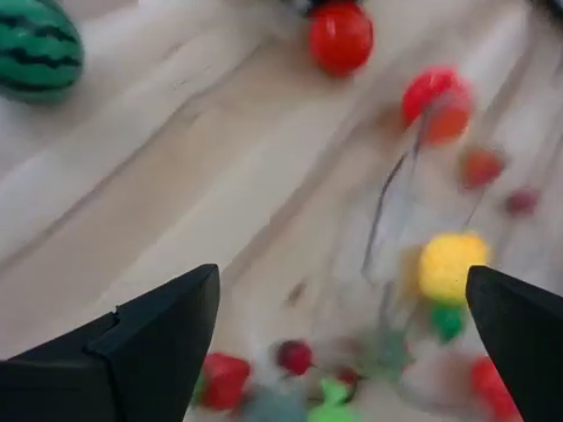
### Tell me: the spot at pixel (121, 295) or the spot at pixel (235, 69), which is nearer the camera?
The spot at pixel (121, 295)

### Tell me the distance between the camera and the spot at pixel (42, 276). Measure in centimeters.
22.5 centimeters

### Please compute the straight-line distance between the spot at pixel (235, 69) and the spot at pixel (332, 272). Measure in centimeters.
17.1 centimeters

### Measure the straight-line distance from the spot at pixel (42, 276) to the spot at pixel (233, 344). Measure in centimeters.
11.7 centimeters

